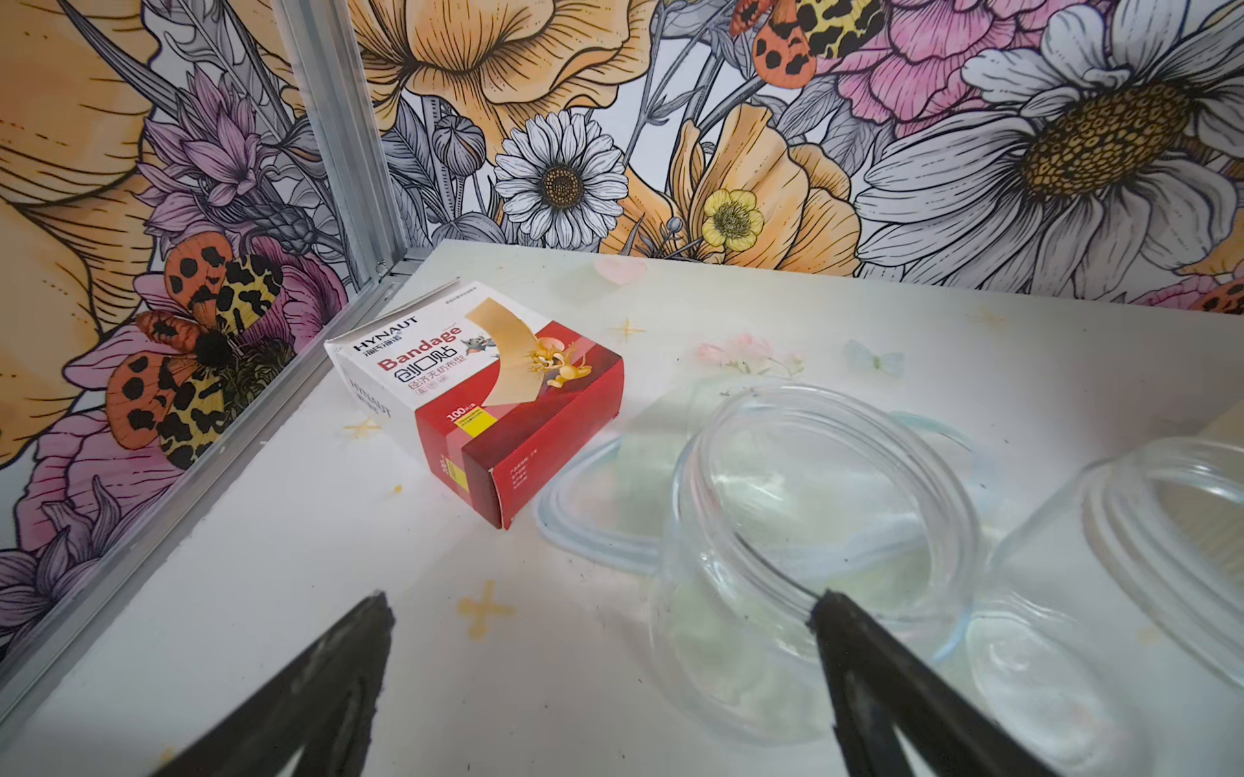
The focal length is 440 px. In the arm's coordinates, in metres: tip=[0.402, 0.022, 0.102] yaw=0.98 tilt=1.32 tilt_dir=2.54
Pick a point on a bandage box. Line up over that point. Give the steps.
Bandage box: pixel (484, 397)
Where the gripper would land: (596, 736)
Offset right in the picture ≈ -0.060 m
Offset up in the picture ≈ 0.121 m
Picture right, in the arm's axes = (cos(yaw), sin(yaw)) = (cos(0.98), sin(0.98)) = (0.557, 0.830)
Picture up, in the arm's axes = (-sin(yaw), cos(yaw)) = (-0.830, 0.557)
Move = offset right · picture right + offset up · picture up = -0.060 · (0.557, 0.830) + 0.121 · (-0.830, 0.557) = (-0.134, 0.018) m
Goal = tip + move = (0.402, 0.022) + (-0.134, 0.018) = (0.268, 0.040) m
Length of the move = √((-0.134)² + 0.018²) = 0.135 m
Lined up already (within 0.02 m)? 0.135 ≥ 0.02, so no
